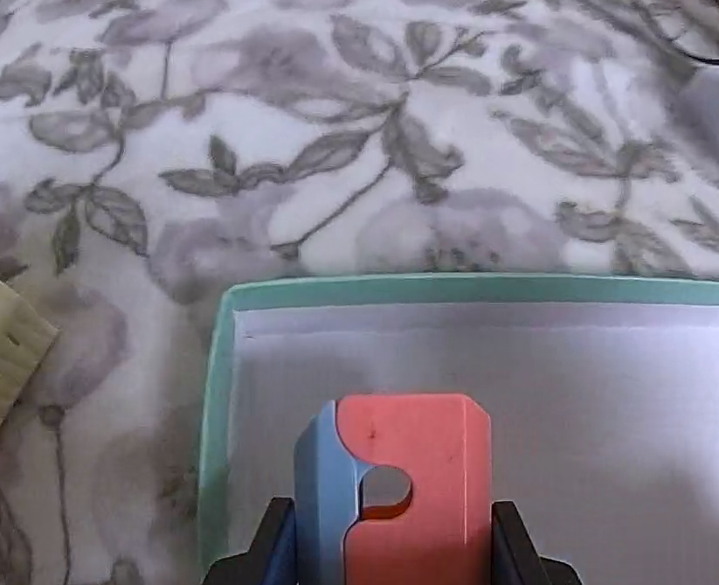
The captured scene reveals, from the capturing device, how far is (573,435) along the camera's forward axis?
0.158m

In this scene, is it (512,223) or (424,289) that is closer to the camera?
(424,289)

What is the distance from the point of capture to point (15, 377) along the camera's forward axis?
14.9 centimetres

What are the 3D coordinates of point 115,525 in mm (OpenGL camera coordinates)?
(-75, -68, -139)

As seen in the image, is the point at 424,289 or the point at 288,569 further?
the point at 424,289

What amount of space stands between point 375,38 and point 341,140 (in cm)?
7.4

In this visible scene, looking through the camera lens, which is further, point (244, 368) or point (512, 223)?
point (512, 223)

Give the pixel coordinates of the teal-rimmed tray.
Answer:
(552, 286)

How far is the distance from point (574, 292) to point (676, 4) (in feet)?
1.032

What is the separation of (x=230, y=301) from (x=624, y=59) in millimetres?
252

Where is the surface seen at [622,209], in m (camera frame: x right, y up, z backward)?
(0.110, 0.038, -0.206)

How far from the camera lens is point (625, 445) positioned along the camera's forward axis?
0.157 metres

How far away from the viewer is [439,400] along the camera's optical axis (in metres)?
0.105

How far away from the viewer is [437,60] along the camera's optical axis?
0.774 ft

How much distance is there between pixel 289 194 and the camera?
19.6cm

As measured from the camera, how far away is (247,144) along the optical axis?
0.667ft

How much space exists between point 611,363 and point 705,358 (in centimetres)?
4.6

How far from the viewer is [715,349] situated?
0.580 ft
